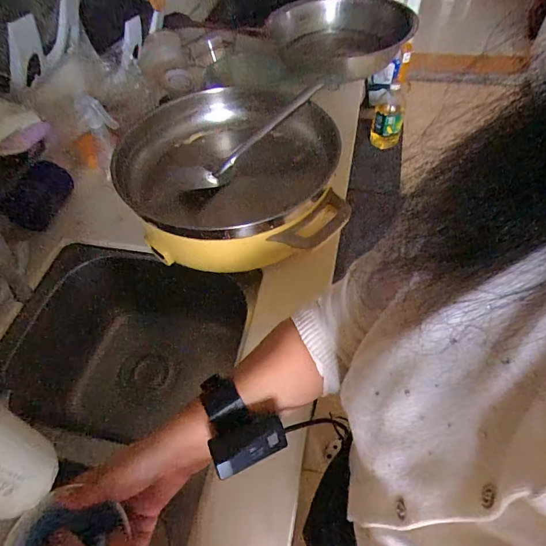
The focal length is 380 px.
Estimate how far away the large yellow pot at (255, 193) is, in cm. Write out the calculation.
Opposite edges: (109, 168), (337, 166)
Actual size ≈ 39.2 cm
Size in the image = √((337 − 109)² + (168 − 166)²) = 228 px
Distance from the camera = focal length × actual size ÷ size in the image = 380 × 39.2 ÷ 228 = 65.3 cm
